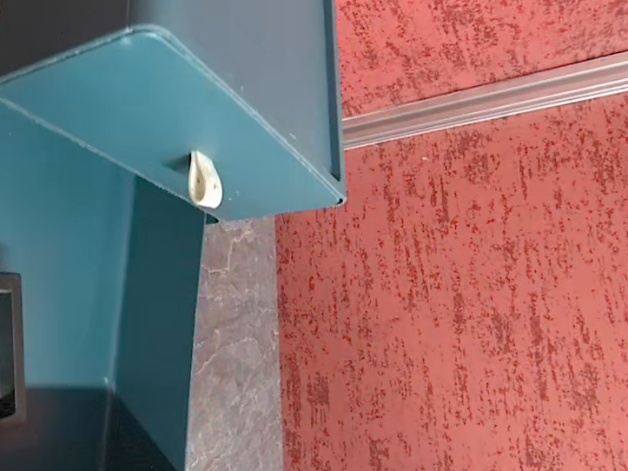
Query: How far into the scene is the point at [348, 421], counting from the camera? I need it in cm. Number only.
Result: 83.1
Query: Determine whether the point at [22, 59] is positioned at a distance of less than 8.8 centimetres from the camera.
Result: No
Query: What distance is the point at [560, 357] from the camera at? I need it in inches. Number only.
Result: 30.4
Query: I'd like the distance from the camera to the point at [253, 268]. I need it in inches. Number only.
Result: 29.9
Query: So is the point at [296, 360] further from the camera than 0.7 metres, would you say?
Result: Yes
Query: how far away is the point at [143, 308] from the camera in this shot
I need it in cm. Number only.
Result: 35.8
